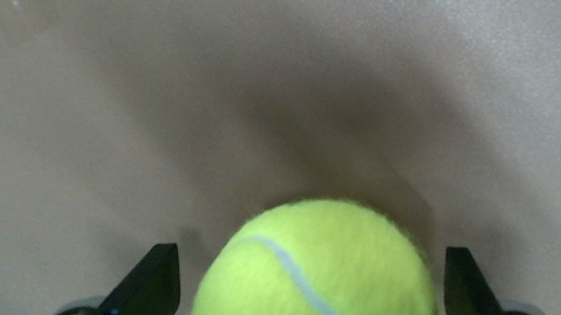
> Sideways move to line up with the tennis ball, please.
3 mm right
